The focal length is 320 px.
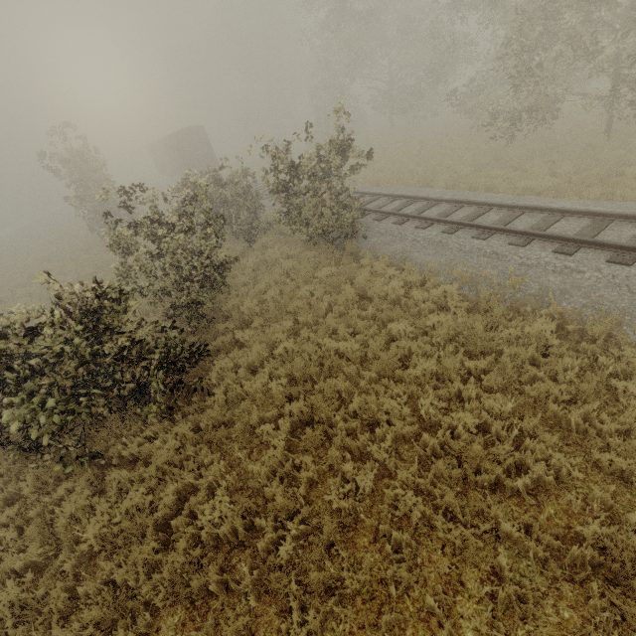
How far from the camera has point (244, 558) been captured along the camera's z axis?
4.54 meters

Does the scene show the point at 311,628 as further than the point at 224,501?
No

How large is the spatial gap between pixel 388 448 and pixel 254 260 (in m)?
9.82

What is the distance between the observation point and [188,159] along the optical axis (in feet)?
100

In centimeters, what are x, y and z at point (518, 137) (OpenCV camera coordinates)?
(1112, -1001, 1766)

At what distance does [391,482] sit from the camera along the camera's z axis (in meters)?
4.98

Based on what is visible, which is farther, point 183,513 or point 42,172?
point 42,172

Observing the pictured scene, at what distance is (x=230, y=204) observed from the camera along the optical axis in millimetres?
14977

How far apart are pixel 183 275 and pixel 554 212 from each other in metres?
10.6

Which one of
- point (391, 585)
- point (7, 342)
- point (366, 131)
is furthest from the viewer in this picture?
point (366, 131)

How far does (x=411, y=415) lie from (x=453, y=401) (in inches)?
31.8

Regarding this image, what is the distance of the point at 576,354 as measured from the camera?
5.69m

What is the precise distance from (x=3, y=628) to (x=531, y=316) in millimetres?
9783

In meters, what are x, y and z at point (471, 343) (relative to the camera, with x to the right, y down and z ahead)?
(3.17, 0.52, 6.57)

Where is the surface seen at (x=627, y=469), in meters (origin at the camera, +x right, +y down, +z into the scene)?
(4.04, 1.98, 4.15)

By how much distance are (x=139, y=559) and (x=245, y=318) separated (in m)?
5.98

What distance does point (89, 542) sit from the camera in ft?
16.2

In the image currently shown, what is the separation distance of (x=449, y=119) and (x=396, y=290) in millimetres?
25730

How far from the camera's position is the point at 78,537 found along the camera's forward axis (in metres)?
5.30

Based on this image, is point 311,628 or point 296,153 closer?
point 311,628

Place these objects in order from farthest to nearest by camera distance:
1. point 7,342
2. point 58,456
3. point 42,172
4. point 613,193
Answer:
point 42,172 > point 613,193 > point 58,456 > point 7,342

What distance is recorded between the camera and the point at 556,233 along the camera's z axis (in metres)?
8.18

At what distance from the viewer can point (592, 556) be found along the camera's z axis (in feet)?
11.7
